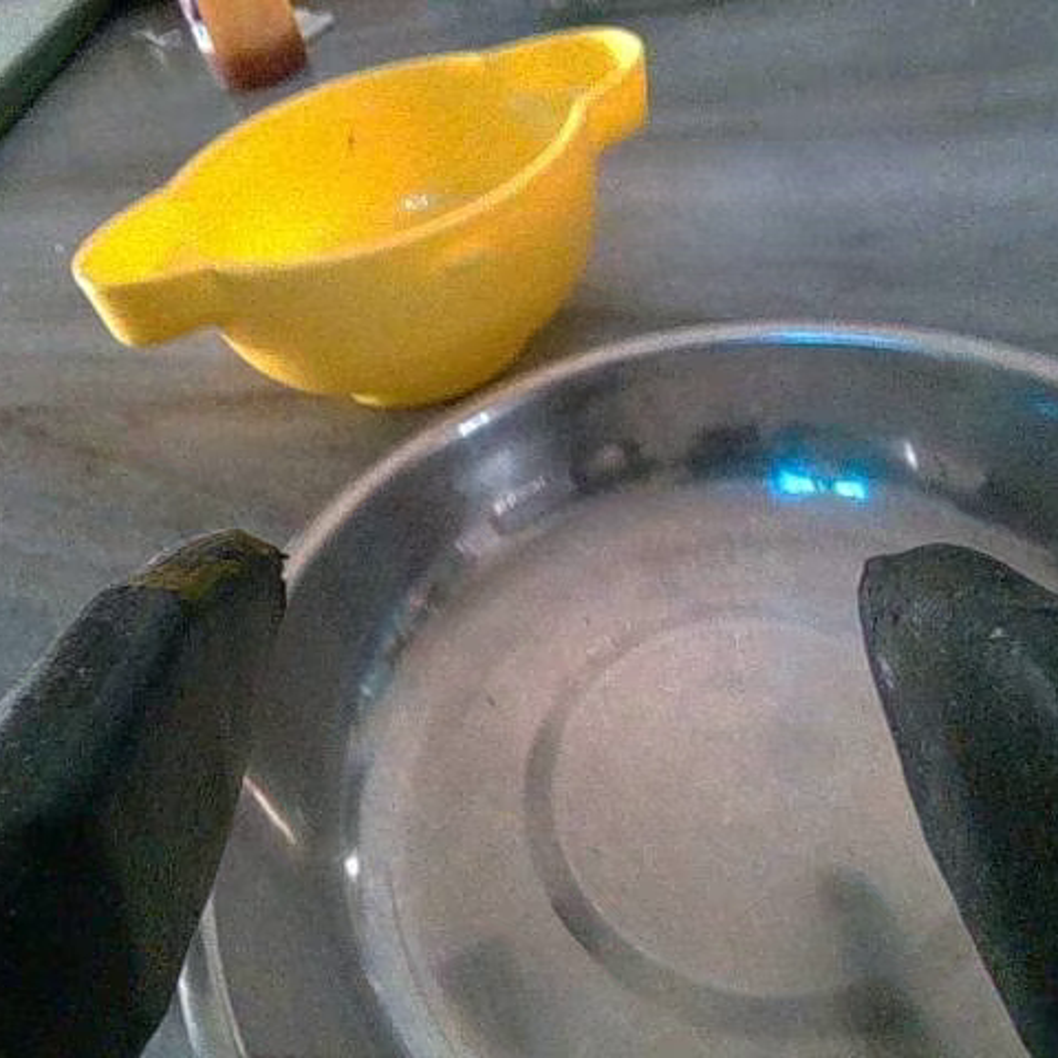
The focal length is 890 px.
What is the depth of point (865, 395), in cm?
15.7
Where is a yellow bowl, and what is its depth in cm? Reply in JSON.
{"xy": [375, 247], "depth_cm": 16.8}
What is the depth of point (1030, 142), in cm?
24.0
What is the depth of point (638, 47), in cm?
20.6
